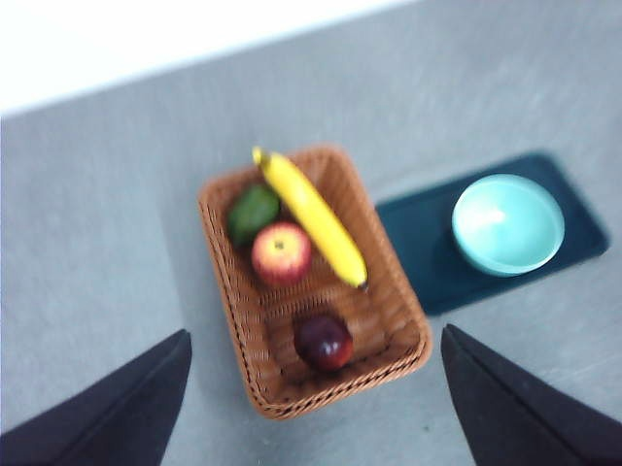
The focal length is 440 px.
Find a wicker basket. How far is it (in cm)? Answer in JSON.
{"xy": [385, 319], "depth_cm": 50.5}
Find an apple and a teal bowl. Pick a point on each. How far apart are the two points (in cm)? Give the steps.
Apple: at (282, 247), depth ~ 48.4 cm
Teal bowl: at (506, 218), depth ~ 57.3 cm
Offset across the image ~ 28.5 cm
Depth offset = 57.3 - 48.4 = 8.9 cm
Distance = sqrt(offset across the image**2 + depth offset**2) = sqrt(28.5**2 + 8.9**2) = 29.9 cm
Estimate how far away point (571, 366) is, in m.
0.497
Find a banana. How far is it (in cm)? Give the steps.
Pixel: (294, 188)
Opposite edges: (267, 153), (365, 284)
Size in the image = sqrt((365 - 267)**2 + (284 - 153)**2) = 164 px
True size ~ 19.1 cm
Distance from the camera = focal length * true size / size in the image = 440 * 19.1 / 164 = 51.2 cm
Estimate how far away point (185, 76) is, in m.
0.715
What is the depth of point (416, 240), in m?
0.572
